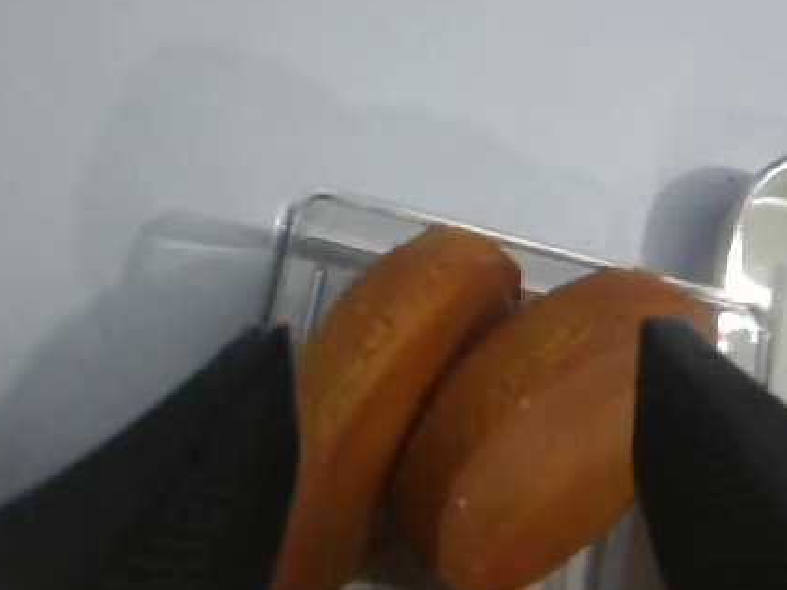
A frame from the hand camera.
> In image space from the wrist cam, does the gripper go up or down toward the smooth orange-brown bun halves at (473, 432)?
Down.
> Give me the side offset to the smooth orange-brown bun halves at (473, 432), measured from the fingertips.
0.003 m to the right.
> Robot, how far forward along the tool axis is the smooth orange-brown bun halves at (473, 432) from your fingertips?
0.062 m.
